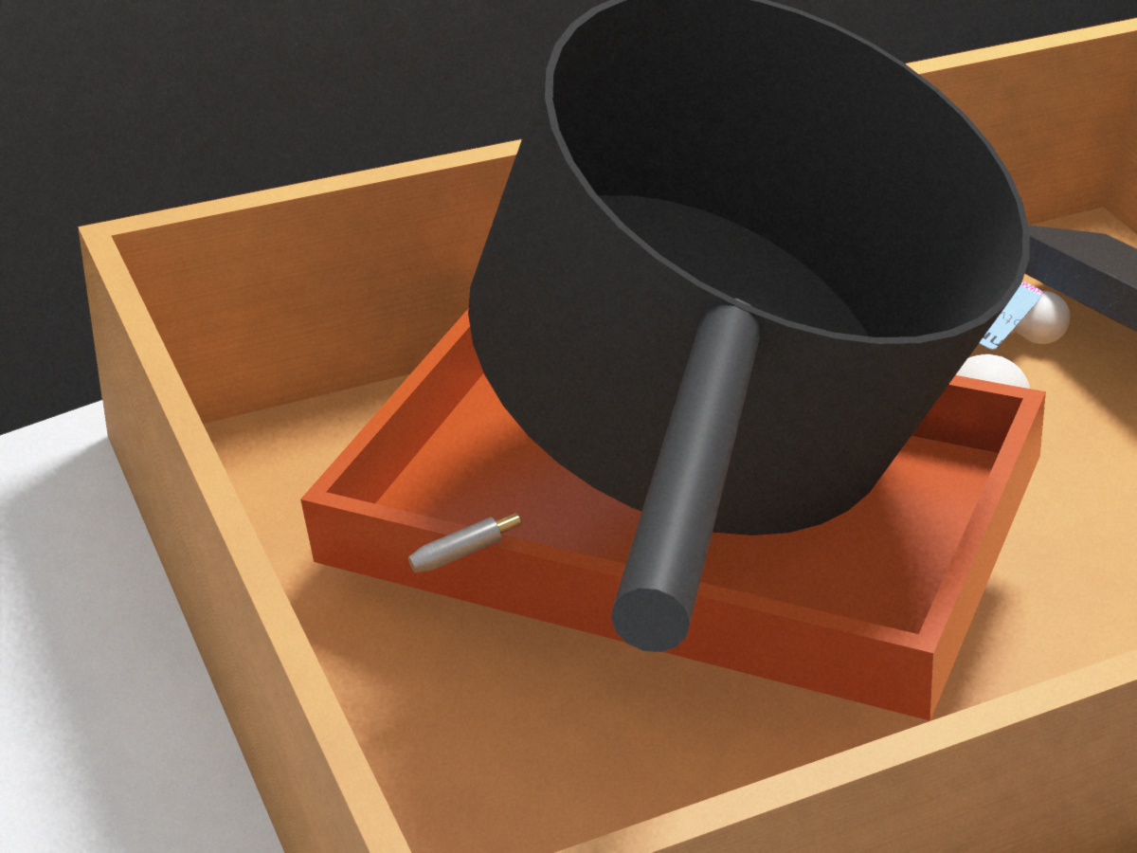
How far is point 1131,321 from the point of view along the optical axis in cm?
91.9

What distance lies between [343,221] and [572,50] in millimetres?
175

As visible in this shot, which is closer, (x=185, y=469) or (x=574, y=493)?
(x=185, y=469)

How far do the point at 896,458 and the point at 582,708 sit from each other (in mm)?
182

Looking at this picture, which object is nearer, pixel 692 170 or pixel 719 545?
pixel 719 545

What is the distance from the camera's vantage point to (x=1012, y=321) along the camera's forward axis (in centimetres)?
95.5

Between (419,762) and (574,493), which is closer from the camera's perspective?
(419,762)

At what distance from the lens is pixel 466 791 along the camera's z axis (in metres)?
0.733

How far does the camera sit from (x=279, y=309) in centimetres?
87.6

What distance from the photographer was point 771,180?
0.835m

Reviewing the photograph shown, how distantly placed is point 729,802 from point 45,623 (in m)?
0.347

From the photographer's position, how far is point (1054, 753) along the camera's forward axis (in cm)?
64.4

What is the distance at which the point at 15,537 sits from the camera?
835mm

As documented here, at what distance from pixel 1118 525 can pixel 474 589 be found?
31.8 centimetres

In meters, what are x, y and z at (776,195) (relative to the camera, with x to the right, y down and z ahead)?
(0.094, -0.104, 0.839)

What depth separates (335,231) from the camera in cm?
86.3

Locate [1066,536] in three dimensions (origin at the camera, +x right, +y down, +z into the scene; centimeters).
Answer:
(23.3, 5.2, 86.7)
